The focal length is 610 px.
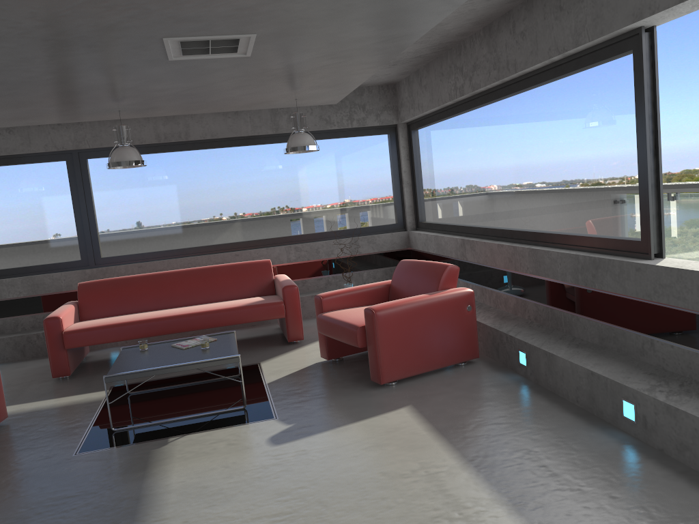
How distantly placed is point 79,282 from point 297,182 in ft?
10.1

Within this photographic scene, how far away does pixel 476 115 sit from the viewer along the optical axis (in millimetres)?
6418

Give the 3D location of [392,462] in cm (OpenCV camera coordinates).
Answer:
(25, 119, 358)

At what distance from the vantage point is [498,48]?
5.39 meters

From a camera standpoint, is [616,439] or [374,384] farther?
[374,384]

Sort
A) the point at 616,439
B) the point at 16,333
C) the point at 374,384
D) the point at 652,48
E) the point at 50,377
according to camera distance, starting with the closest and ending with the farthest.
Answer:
the point at 616,439
the point at 652,48
the point at 374,384
the point at 50,377
the point at 16,333

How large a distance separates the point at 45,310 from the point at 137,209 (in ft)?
5.55

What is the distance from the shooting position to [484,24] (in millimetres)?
5533

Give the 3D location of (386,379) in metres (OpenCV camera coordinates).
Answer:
(0.30, 0.95, 4.90)

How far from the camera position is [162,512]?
3.28m

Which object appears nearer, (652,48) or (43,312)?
(652,48)

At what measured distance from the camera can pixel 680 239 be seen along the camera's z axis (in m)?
6.86

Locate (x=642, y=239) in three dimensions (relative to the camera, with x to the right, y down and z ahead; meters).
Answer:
(1.98, -0.15, 4.08)

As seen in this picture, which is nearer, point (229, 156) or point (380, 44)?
point (380, 44)

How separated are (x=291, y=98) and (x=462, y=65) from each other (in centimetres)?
180

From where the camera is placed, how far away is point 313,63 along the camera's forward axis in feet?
15.7

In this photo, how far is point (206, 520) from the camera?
124 inches

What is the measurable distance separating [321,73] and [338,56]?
592 mm

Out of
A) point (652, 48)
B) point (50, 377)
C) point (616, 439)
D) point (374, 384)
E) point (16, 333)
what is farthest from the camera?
point (16, 333)

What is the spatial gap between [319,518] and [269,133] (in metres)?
5.83

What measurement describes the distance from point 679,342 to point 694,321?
0.65ft

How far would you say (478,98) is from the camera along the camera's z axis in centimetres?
619

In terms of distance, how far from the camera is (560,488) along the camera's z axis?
3.10m
